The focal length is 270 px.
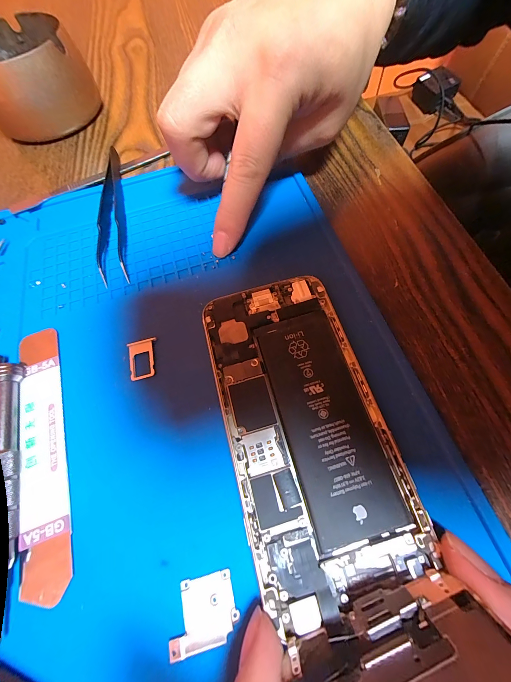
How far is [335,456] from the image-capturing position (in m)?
0.11

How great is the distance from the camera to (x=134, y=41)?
0.949ft

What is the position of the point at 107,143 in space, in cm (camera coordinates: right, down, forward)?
(-12.0, -16.1, 22.2)

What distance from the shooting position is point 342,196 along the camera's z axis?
178mm

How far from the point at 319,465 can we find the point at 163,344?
9.4 centimetres

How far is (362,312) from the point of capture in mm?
141

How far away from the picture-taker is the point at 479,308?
0.458 feet

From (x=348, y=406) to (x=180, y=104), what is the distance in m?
0.16

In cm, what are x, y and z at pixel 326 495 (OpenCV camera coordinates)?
(2.8, 6.0, 10.9)

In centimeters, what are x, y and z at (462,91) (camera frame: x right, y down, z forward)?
(52.9, -63.6, 65.4)

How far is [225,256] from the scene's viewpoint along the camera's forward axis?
163 millimetres

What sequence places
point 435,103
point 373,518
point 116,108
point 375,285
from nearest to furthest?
1. point 373,518
2. point 375,285
3. point 116,108
4. point 435,103

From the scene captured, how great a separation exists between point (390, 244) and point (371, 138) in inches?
3.98

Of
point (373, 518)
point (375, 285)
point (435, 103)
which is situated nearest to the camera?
point (373, 518)

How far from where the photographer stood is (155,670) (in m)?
0.10

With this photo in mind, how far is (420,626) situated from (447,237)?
17.7 cm

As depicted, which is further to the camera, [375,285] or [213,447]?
[375,285]

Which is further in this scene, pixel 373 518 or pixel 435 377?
pixel 435 377

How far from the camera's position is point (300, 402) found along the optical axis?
12.3 cm

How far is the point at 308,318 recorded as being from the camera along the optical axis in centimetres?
13.9

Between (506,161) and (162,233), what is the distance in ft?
1.80

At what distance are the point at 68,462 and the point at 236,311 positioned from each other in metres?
0.10

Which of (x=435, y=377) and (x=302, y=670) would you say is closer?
(x=302, y=670)
